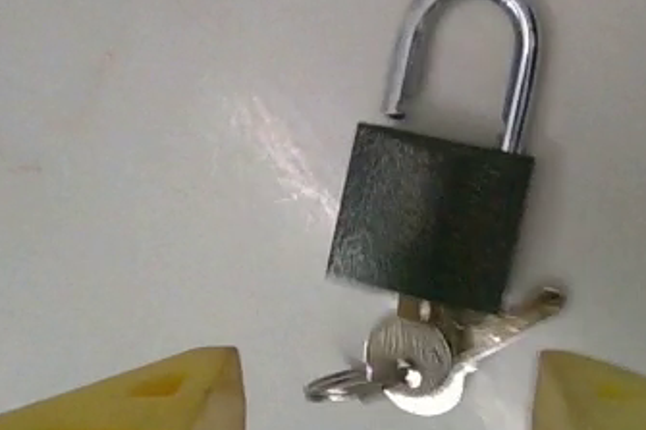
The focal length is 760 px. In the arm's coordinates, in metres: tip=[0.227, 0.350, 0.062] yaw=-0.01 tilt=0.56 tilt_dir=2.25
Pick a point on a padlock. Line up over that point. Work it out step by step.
Padlock: at (434, 213)
Where the gripper would land: (475, 298)
Error right in the image ≈ -0.007 m
Error up in the image ≈ 0.015 m
Image right, in the arm's axes = (cos(yaw), sin(yaw)) = (cos(-0.01), sin(-0.01)) = (1.000, -0.010)
Image up, in the arm's axes = (-sin(yaw), cos(yaw)) = (0.010, 1.000)
Move = error right × image right + error up × image up = -0.007 × (1.000, -0.010) + 0.015 × (0.010, 1.000) = (-0.007, 0.015) m
Goal = tip + move = (0.227, 0.350) + (-0.007, 0.015) = (0.220, 0.365) m
Distance to move = √((-0.007)² + 0.015²) = 0.017 m
Already lined up (within 0.02 m)? 0.017 < 0.02, so yes
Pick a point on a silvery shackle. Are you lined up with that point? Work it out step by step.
Silvery shackle: at (469, 49)
Where the gripper would land: (475, 298)
Error right in the image ≈ -0.004 m
Error up in the image ≈ 0.044 m
Image right, in the arm's axes = (cos(yaw), sin(yaw)) = (cos(-0.01), sin(-0.01)) = (1.000, -0.010)
Image up, in the arm's axes = (-sin(yaw), cos(yaw)) = (0.010, 1.000)
Move = error right × image right + error up × image up = -0.004 × (1.000, -0.010) + 0.044 × (0.010, 1.000) = (-0.004, 0.044) m
Goal = tip + move = (0.227, 0.350) + (-0.004, 0.044) = (0.223, 0.394) m
Distance to move = √((-0.004)² + 0.044²) = 0.044 m
Lined up (within 0.02 m)? 0.044 ≥ 0.02, so no
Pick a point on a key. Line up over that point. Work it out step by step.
Key: at (411, 357)
Where the gripper would land: (475, 298)
Error right in the image ≈ -0.015 m
Error up in the image ≈ -0.015 m
Image right, in the arm's axes = (cos(yaw), sin(yaw)) = (cos(-0.01), sin(-0.01)) = (1.000, -0.010)
Image up, in the arm's axes = (-sin(yaw), cos(yaw)) = (0.010, 1.000)
Move = error right × image right + error up × image up = -0.015 × (1.000, -0.010) + (-0.015) × (0.010, 1.000) = (-0.015, -0.015) m
Goal = tip + move = (0.227, 0.350) + (-0.015, -0.015) = (0.212, 0.335) m
Distance to move = √((-0.015)² + (-0.015)²) = 0.021 m
Already lined up (within 0.02 m)? 0.021 ≥ 0.02, so no
